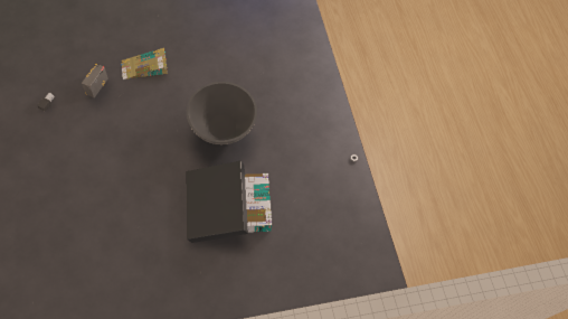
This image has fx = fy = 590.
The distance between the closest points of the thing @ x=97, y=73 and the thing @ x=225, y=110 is 20.5 cm.
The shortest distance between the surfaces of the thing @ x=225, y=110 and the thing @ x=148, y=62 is 11.6 cm.
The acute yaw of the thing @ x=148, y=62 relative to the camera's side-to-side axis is 11°.
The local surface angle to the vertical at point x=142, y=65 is 75°.
